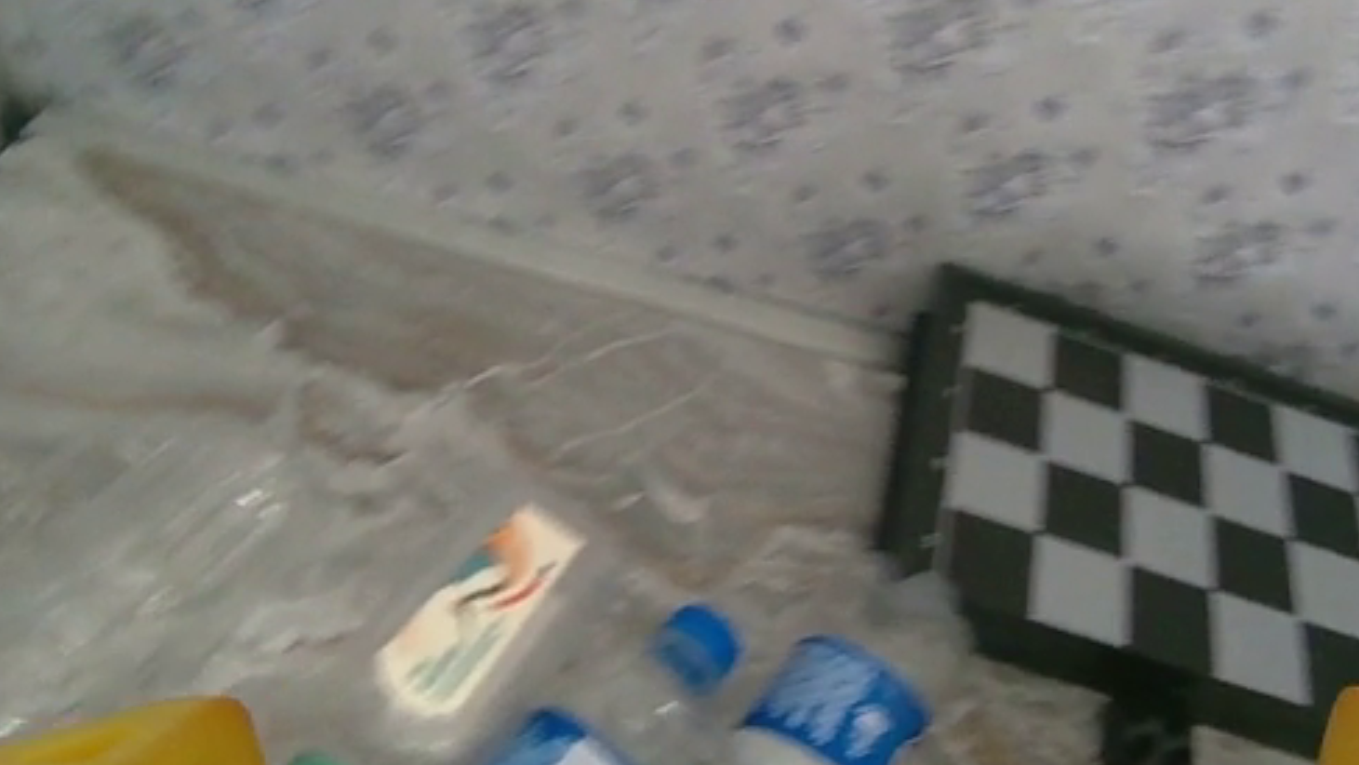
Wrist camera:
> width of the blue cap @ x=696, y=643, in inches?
1.1 in
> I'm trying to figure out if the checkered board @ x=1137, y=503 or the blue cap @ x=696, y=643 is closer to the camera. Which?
The blue cap
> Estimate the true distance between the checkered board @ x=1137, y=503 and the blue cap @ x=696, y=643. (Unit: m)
0.210 m
